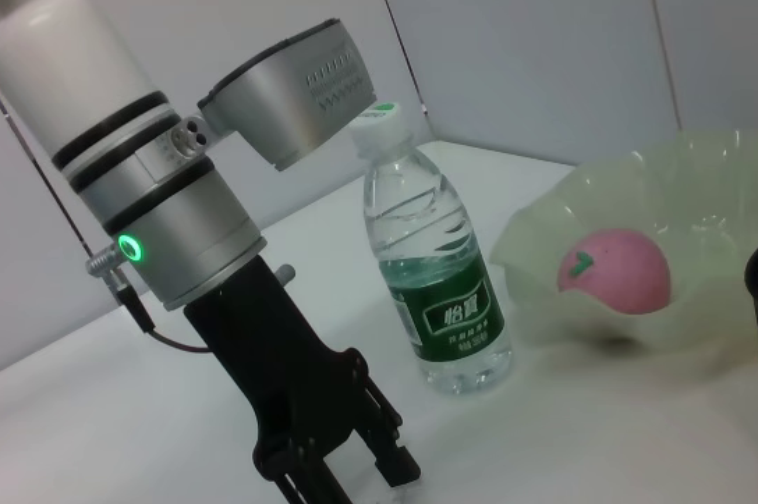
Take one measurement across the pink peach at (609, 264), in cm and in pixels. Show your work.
Real span ≈ 5.9 cm
Opposite edges: (573, 250), (670, 288)
Span in pixels = sqrt((670 - 573)^2 + (288 - 250)^2) = 104 px
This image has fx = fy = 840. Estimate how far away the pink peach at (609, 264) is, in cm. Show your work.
Distance = focal length * real span / span in pixels = 840 * 5.9 / 104 = 47.7 cm
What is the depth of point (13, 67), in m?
0.336
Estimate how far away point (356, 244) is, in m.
0.794
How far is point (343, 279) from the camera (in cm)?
73.8
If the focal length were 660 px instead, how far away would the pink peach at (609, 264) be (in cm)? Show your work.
Distance = focal length * real span / span in pixels = 660 * 5.9 / 104 = 37.4 cm
